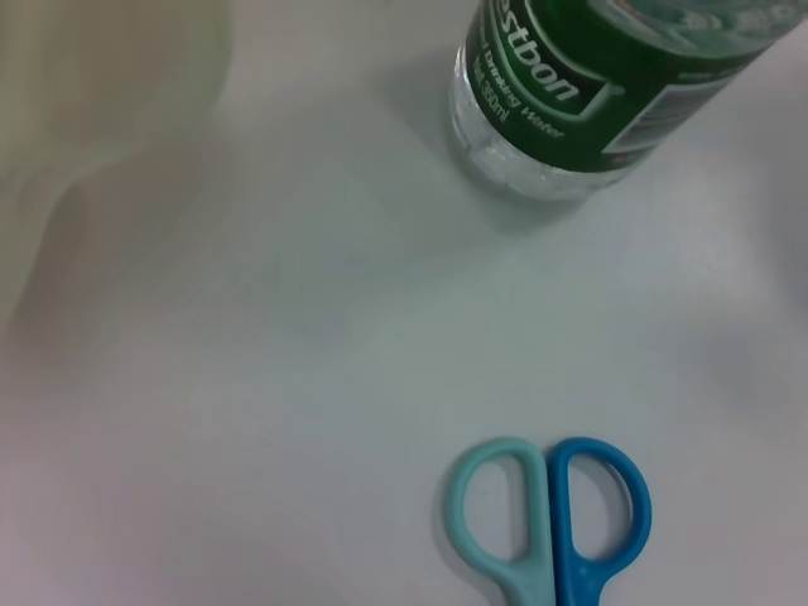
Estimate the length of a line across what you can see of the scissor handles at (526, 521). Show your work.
True size ~ 5.5 cm
Endpoints: (443, 521), (652, 521)
Apparent size = 652 - 443 = 209 px
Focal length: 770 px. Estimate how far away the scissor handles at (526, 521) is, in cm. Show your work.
Distance = focal length * true size / apparent size = 770 * 5.5 / 209 = 20.3 cm
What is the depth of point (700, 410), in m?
0.220
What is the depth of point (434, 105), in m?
0.229
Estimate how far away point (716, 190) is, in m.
0.238
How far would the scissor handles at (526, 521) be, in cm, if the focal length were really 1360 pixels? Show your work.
Distance = focal length * true size / apparent size = 1360 * 5.5 / 209 = 35.8 cm
